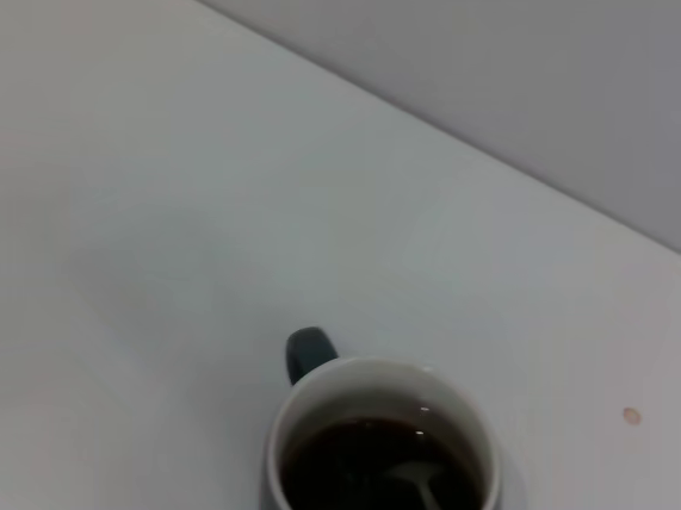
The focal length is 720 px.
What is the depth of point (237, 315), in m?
0.39
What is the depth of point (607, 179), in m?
0.42
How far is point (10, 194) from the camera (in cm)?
45.9
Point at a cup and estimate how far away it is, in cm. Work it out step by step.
Location: (377, 372)
Endpoints: (272, 430), (486, 430)
Span in the image = 486 - 272 = 214 px
Real span ≈ 8.0 cm
Depth = focal length * real span / span in the image = 720 * 8.0 / 214 = 26.9 cm
